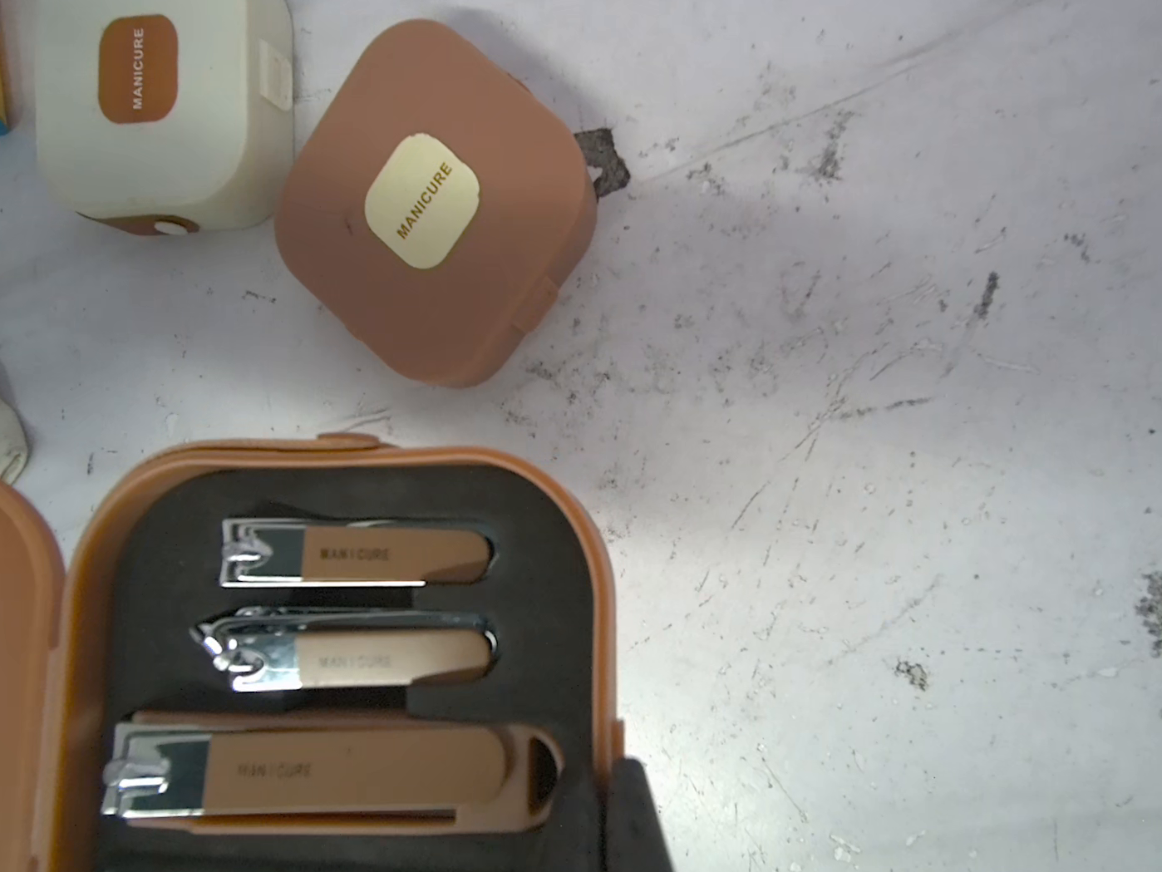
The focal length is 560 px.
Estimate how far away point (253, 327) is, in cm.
25.9
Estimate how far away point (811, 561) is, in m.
0.216
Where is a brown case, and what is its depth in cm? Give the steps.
Location: (442, 318)
Edge pixels: (344, 323), (527, 91)
Size in pixels = √((527 − 344)² + (323 − 91)²) = 295 px
Real size ≈ 10.5 cm
Depth = focal length × real size / size in pixels = 560 × 10.5 / 295 = 19.9 cm
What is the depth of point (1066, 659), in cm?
20.0
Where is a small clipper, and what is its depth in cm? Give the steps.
Location: (276, 551)
Edge pixels: (222, 553), (491, 553)
Size in pixels = 491 − 222 = 269 px
Real size ≈ 4.7 cm
Depth = focal length × real size / size in pixels = 560 × 4.7 / 269 = 9.8 cm
